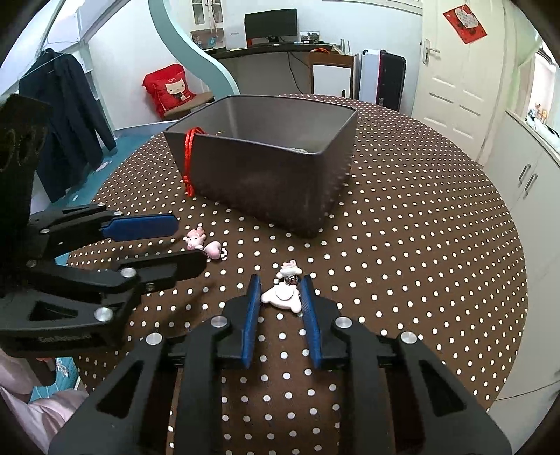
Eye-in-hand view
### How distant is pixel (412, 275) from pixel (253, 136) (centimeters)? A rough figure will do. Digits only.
21

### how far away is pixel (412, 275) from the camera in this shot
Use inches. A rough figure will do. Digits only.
5

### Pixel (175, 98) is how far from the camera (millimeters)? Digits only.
1386

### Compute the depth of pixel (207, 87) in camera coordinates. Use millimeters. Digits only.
1653

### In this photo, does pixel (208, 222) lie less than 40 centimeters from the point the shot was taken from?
Yes

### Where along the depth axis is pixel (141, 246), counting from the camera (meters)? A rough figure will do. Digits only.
0.16

